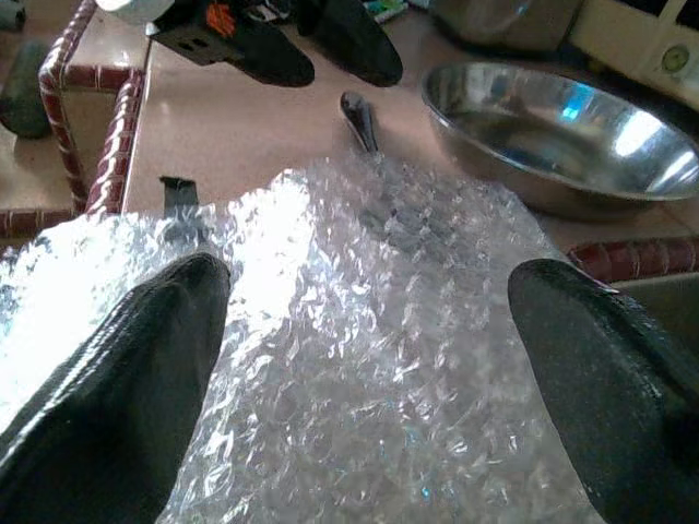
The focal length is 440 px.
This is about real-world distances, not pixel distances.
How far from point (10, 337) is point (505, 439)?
13.7cm

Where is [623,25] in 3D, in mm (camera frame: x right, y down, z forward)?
(231, -193, 362)

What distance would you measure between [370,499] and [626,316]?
0.061 meters

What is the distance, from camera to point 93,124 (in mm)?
283

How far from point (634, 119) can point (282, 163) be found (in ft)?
0.695

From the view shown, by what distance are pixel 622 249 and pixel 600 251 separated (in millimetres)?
14

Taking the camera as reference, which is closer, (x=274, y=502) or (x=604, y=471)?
(x=604, y=471)

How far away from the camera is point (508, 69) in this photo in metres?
0.290

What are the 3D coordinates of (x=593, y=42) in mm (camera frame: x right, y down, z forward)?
(223, -193, 389)

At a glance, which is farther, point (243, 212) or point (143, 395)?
point (243, 212)

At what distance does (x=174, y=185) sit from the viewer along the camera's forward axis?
19.7 cm

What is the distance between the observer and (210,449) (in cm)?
9.8

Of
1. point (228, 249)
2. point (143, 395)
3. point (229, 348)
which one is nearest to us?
point (143, 395)

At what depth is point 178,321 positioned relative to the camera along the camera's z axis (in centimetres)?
7.3

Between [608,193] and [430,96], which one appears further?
[430,96]

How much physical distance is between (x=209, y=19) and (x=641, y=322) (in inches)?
6.74

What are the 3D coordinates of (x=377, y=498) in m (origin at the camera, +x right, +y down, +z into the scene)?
(0.006, 0.051, 0.090)

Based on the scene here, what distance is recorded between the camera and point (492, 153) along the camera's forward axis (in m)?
0.212

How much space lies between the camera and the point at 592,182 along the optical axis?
25.6 cm

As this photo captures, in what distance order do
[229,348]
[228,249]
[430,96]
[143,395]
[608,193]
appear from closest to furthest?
[143,395], [229,348], [228,249], [608,193], [430,96]

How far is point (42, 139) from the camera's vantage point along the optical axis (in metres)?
0.398

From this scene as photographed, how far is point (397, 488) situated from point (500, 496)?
0.89 inches

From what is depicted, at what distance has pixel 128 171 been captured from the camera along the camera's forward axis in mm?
205
